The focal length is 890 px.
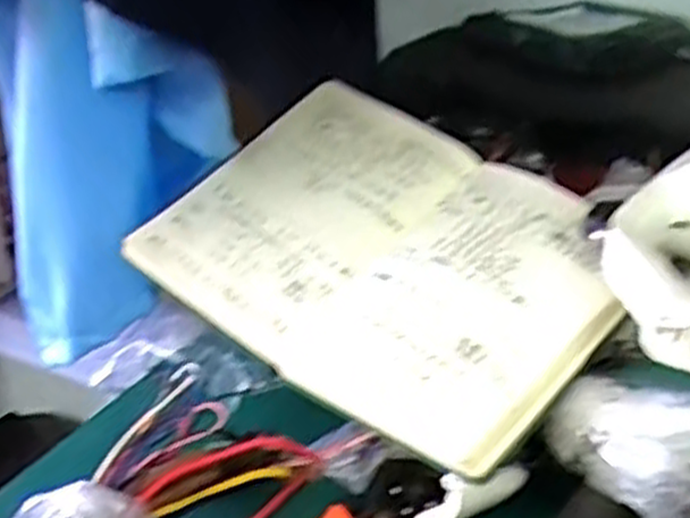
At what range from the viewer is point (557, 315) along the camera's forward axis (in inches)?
19.70

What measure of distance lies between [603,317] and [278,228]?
0.212 m

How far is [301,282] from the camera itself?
0.562m

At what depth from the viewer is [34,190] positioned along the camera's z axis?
2.003 ft

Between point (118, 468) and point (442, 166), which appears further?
point (442, 166)

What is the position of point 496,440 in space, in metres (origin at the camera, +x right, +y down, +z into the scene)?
(0.077, 0.092, 0.451)

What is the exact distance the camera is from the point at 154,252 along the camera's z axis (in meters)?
0.586

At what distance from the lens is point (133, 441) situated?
46.4 centimetres

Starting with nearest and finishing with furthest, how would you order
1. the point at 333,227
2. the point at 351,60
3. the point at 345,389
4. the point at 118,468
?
the point at 118,468 → the point at 345,389 → the point at 333,227 → the point at 351,60

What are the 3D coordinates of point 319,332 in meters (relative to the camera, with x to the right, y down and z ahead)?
(-0.015, 0.043, 0.521)

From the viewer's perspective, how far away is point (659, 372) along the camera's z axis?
0.472 m

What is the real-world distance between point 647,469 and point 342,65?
0.383m

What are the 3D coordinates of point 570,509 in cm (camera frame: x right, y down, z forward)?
(11.6, 12.9, 45.8)

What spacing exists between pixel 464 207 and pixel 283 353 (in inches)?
6.18

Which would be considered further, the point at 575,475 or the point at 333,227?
the point at 333,227

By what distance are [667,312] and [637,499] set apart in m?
0.091

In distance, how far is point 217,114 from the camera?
0.593 m

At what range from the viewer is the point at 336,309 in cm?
53.4

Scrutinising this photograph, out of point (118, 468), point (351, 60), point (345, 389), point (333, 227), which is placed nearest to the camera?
point (118, 468)

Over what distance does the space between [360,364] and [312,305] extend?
71mm

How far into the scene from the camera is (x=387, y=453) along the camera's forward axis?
0.506 m

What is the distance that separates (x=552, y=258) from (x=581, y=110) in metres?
0.327

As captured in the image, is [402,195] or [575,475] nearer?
[575,475]
